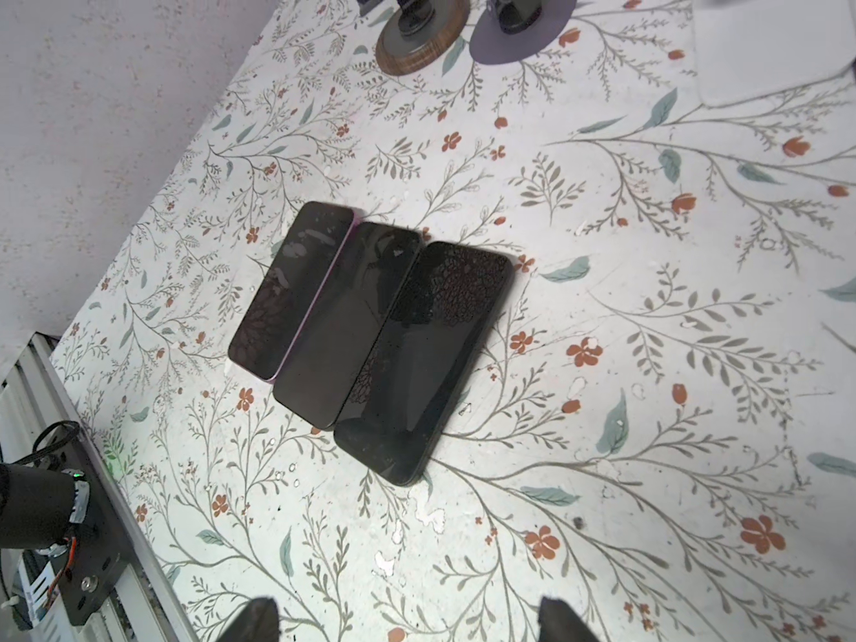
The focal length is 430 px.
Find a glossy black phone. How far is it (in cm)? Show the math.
Location: (345, 321)
Edge pixels: (298, 415), (392, 226)
Span in pixels = √((392 - 298)² + (415 - 226)²) = 211 px
Actual span ≈ 14.6 cm
Distance from the camera = focal length · actual span / span in pixels = 430 · 14.6 / 211 = 29.8 cm
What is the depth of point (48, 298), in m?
0.582
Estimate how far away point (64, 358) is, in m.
0.522
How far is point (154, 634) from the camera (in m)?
0.311
